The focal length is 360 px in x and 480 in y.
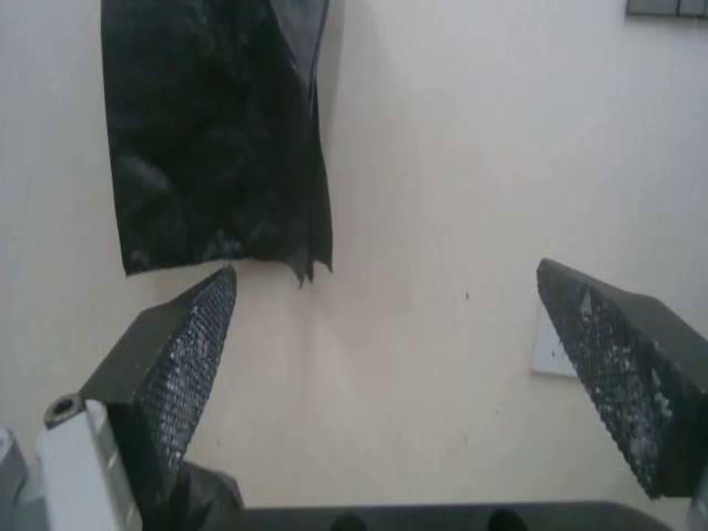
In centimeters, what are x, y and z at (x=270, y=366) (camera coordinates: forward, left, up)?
(54.4, 13.0, -11.6)

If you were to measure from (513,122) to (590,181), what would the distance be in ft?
0.405

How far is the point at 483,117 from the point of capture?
0.455 metres

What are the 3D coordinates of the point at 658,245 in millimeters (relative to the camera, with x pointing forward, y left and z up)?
(493, -420, 21)

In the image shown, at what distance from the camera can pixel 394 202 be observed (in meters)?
0.479

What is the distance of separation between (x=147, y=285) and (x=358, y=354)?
317mm

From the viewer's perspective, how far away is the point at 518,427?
1.809 feet

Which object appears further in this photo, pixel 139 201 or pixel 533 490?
pixel 533 490

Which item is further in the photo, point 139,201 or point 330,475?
point 330,475

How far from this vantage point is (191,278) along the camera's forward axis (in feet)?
1.683

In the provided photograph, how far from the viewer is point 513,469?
56.8 centimetres

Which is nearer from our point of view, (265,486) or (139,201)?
(139,201)

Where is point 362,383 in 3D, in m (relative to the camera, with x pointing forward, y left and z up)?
(0.541, -0.010, -0.134)

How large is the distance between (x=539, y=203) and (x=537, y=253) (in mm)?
53

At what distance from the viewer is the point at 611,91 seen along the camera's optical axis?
44.8cm

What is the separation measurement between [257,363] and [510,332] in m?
0.377

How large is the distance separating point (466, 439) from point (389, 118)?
0.381m

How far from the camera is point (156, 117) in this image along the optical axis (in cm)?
40.7

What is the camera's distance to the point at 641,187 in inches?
18.66

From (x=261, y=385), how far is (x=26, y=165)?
390 millimetres

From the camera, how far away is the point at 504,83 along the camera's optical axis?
447 mm
